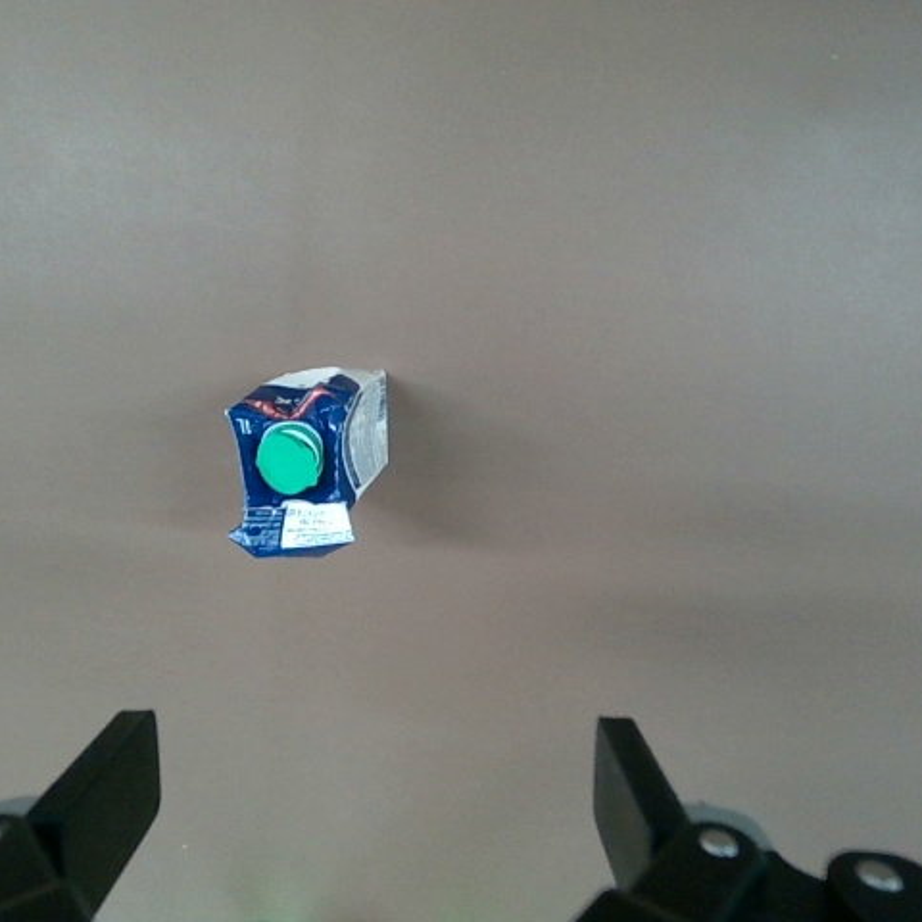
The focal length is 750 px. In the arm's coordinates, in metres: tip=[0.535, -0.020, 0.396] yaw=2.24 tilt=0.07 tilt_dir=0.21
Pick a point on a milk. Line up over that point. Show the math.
Milk: pixel (304, 460)
Spot straight below the gripper: (430, 447)
Gap right in the image ≈ -0.054 m
Gap up in the image ≈ 0.027 m
Image right, in the arm's axes = (cos(yaw), sin(yaw)) = (cos(2.24), sin(2.24)) = (-0.620, 0.784)
Image up, in the arm's axes = (-sin(yaw), cos(yaw)) = (-0.784, -0.620)
Move = gap right · image right + gap up · image up = -0.054 · (-0.620, 0.784) + 0.027 · (-0.784, -0.620) = (0.012, -0.059) m
Goal = tip + move = (0.535, -0.020) + (0.012, -0.059) = (0.547, -0.079) m
Length of the move = √(0.012² + (-0.059)²) = 0.060 m
Lined up before moving (within 0.02 m)? 0.060 ≥ 0.02, so no
